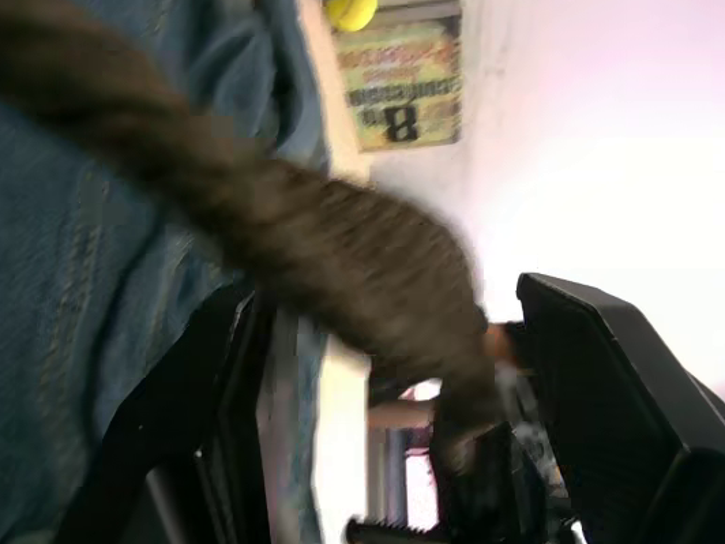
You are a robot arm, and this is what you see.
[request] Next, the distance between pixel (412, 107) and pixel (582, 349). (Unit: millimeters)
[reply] about 769 mm
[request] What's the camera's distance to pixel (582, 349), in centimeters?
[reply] about 7.2 cm
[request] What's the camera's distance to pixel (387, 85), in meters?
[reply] about 0.755 m
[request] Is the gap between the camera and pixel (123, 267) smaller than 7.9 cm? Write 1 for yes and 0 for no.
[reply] 0
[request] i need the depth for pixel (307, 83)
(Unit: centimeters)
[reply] about 35.4 cm
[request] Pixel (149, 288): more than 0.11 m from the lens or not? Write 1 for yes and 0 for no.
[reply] 1
